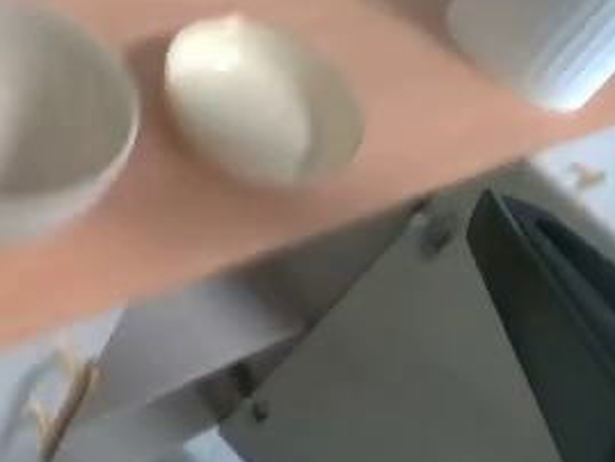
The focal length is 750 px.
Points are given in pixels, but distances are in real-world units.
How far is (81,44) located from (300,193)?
0.168 meters

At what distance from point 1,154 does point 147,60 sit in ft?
0.474

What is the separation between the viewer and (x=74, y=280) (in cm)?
36.5

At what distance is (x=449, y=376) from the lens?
2.726 feet

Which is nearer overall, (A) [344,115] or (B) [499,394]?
(A) [344,115]

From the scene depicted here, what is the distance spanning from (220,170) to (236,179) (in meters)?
0.011

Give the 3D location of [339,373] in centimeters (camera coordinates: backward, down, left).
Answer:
(-91.8, 17.1, -3.4)

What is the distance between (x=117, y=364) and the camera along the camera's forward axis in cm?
66.5

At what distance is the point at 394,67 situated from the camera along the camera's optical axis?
61.9cm

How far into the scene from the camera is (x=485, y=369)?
804 millimetres

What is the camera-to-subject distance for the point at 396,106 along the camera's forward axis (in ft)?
1.938

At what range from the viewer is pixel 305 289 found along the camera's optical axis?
87.2 cm

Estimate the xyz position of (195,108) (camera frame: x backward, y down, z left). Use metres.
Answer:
(-0.468, -0.077, 0.071)

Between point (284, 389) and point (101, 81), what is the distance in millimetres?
668

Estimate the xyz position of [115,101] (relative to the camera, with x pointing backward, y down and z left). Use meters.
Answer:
(-0.379, -0.067, 0.100)

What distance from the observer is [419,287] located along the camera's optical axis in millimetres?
807

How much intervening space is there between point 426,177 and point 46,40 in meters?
0.280

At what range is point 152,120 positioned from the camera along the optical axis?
18.10 inches

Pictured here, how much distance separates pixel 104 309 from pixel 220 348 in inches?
15.26
